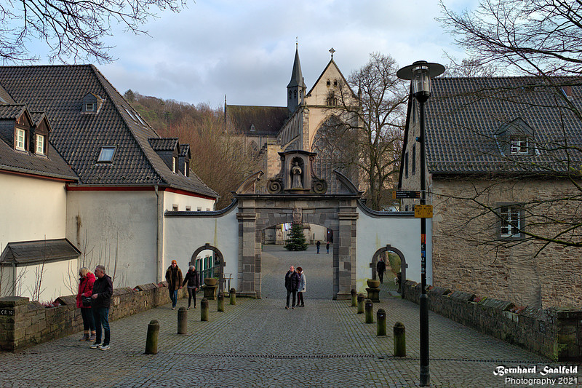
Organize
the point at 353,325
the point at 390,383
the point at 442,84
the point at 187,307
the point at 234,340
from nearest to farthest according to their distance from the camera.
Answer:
the point at 390,383 < the point at 234,340 < the point at 353,325 < the point at 187,307 < the point at 442,84

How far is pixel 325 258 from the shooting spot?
1751 inches

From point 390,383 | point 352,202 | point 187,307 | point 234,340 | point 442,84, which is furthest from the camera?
point 442,84

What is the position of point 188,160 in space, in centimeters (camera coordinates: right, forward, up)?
(-515, 2575, 167)

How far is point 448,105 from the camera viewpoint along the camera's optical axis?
23156 mm

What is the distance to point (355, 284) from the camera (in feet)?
67.9

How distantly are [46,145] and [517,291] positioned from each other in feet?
63.3

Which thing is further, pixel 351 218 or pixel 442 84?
pixel 442 84

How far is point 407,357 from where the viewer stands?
906 centimetres

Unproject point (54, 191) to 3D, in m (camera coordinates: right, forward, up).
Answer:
(-9.20, 20.05, 0.11)

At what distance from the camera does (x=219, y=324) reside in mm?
13352

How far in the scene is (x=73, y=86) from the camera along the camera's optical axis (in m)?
24.4

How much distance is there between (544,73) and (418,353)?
5542 millimetres

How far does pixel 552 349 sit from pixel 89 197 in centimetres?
1789

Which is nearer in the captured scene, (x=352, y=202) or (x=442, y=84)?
(x=352, y=202)

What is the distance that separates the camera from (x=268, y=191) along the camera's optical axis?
73.2ft

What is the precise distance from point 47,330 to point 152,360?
248cm

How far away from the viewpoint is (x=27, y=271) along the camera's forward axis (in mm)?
17172

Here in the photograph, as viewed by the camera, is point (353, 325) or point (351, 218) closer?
point (353, 325)

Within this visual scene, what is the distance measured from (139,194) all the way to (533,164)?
15.4 meters

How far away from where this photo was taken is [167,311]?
49.9 ft

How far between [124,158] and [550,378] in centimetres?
1815

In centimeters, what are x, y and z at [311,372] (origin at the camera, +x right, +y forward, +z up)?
(33, 809, -280)
